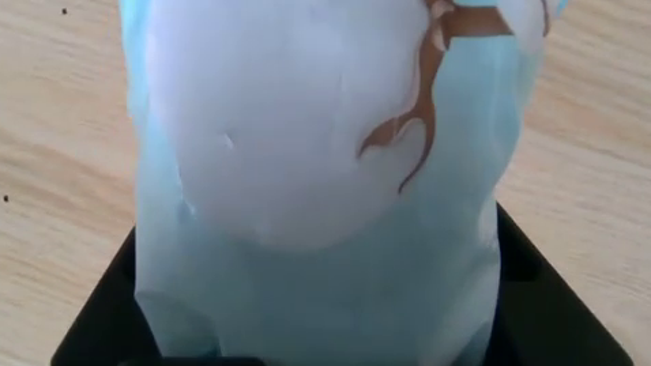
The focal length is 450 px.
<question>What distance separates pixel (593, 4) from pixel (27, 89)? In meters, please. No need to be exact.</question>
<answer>Close to 0.26 meters.</answer>
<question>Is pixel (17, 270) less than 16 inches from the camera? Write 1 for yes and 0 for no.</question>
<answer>1</answer>
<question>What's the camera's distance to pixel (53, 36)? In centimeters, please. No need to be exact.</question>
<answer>The depth is 20 centimeters.</answer>
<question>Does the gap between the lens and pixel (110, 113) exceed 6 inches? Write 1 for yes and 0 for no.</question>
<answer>1</answer>
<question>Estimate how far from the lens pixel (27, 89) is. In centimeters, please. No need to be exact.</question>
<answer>20 centimeters.</answer>
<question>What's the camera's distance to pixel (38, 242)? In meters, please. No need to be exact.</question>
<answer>Maybe 0.21 meters.</answer>
